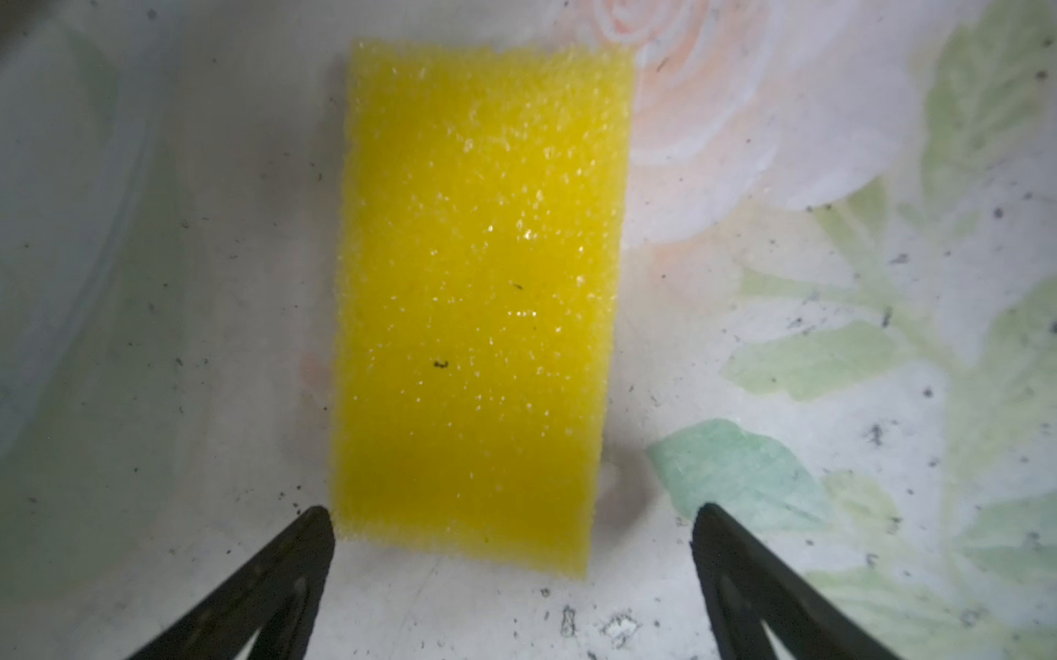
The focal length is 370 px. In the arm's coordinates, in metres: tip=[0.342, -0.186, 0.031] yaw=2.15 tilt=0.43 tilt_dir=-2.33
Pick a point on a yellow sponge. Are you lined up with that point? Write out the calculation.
Yellow sponge: pixel (486, 163)
Where the gripper would land: (518, 492)
Error right in the image ≈ -0.009 m
Error up in the image ≈ 0.092 m
Image right, in the arm's axes = (cos(yaw), sin(yaw)) = (cos(2.15), sin(2.15)) = (-0.547, 0.837)
Image up, in the arm's axes = (-sin(yaw), cos(yaw)) = (-0.837, -0.547)
Move = error right × image right + error up × image up = -0.009 × (-0.547, 0.837) + 0.092 × (-0.837, -0.547) = (-0.072, -0.058) m
New position = tip + move = (0.342, -0.186) + (-0.072, -0.058) = (0.270, -0.244) m
Length of the move = √((-0.072)² + (-0.058)²) = 0.092 m
Lined up (within 0.02 m)? 0.092 ≥ 0.02, so no
